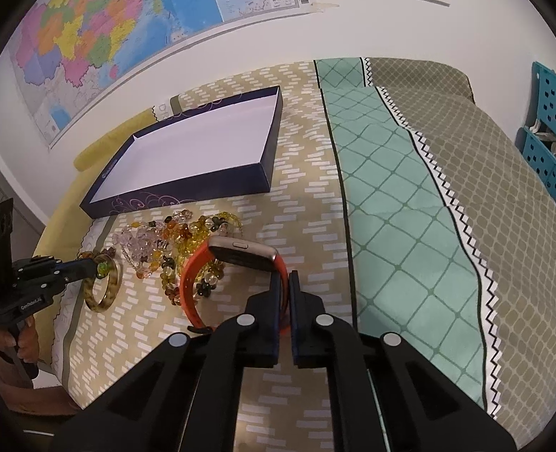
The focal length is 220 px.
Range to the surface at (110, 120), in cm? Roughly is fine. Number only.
39
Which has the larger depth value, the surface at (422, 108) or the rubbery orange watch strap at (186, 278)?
surface at (422, 108)
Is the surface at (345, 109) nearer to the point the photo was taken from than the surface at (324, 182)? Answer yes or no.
no
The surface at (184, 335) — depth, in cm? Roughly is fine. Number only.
7
